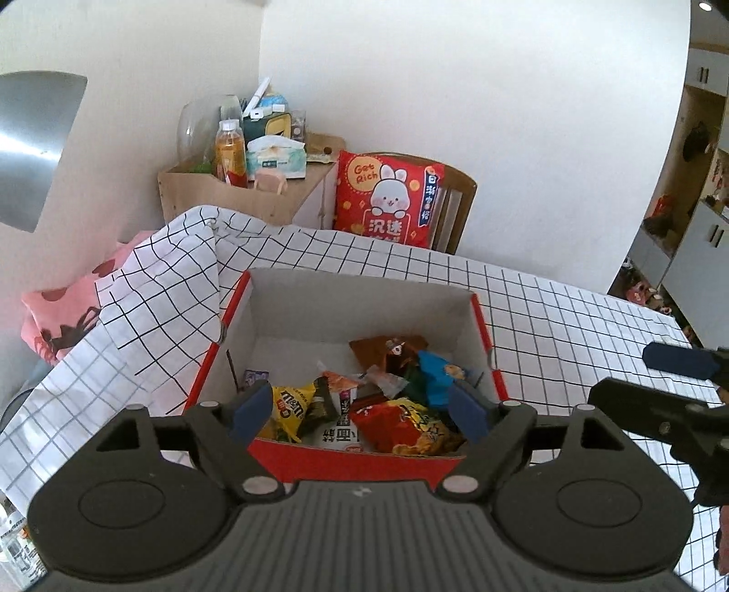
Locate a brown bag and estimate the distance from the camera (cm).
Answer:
[382, 348], 39.6 cm

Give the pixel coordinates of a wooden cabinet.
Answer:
(237, 195)

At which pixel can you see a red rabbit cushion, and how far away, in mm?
[387, 200], 1060 mm

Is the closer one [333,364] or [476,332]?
[476,332]

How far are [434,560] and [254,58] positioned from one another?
1.280 meters

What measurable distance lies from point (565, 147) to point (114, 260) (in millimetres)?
1370

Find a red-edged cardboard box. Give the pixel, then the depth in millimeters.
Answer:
[359, 283], 397 millimeters

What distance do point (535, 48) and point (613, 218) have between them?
29.03 inches

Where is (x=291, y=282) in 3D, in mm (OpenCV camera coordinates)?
(-82, -25, 396)

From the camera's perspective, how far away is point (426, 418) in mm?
306

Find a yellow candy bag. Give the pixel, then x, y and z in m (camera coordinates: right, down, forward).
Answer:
(291,402), at (-0.065, 0.093, 0.304)

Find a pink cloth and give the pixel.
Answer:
[59, 313]

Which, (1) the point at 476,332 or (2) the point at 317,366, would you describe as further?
(2) the point at 317,366

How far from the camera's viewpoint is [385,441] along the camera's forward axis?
309 mm

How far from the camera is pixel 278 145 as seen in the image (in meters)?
0.774

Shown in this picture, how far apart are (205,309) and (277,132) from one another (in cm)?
66.3

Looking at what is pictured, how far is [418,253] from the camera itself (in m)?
0.649

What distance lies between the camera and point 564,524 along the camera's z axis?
1.63 inches

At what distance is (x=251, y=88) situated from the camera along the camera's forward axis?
3.115 feet

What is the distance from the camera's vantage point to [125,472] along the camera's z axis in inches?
2.16

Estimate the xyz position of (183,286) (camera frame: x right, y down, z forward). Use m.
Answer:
(-0.273, -0.025, 0.474)

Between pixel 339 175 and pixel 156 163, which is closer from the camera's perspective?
pixel 156 163

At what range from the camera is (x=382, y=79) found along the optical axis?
0.961m
